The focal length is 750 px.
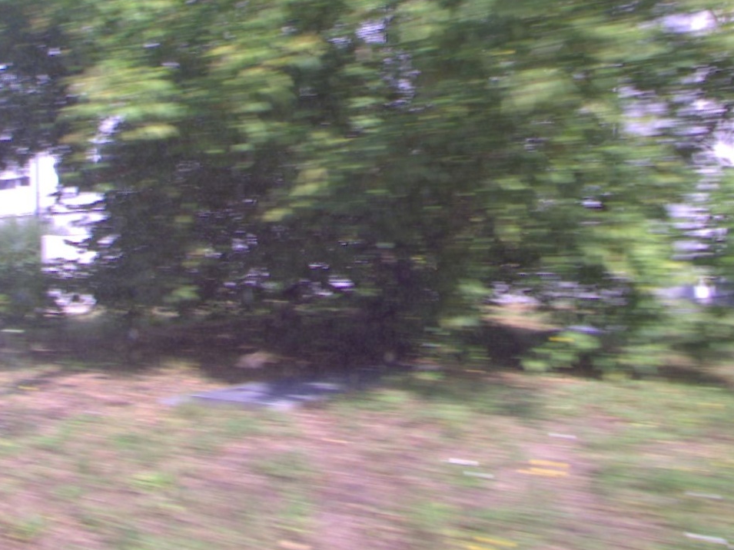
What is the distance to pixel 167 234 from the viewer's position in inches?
229

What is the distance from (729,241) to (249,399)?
342cm

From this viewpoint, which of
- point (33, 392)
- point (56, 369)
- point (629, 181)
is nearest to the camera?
point (33, 392)

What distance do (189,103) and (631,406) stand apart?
10.4 feet

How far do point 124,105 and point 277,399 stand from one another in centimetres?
204

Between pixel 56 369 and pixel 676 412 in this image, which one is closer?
pixel 676 412

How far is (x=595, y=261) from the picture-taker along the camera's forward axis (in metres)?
5.12

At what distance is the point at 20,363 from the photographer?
6334mm

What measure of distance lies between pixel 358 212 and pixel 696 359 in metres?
3.09

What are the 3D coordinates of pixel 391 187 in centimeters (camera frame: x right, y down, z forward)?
(15, -52, 464)

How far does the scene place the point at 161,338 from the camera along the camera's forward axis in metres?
8.60

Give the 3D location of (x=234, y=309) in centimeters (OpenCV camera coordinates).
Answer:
(-120, 30, 678)

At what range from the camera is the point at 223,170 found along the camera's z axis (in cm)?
508

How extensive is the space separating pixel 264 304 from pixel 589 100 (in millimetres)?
3392

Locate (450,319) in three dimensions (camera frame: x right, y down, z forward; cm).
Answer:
(73, 38, 659)

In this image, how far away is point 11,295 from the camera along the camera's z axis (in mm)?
6589

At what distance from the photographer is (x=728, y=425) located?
4.37m

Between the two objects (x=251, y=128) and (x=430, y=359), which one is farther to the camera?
(x=430, y=359)

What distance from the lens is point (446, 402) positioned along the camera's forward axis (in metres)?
4.47

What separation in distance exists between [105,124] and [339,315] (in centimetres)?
258

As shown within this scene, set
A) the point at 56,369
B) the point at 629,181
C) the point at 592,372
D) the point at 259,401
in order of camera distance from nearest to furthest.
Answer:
the point at 259,401
the point at 592,372
the point at 56,369
the point at 629,181

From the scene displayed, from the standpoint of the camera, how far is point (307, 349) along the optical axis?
6.78m

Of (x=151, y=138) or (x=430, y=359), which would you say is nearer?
(x=151, y=138)
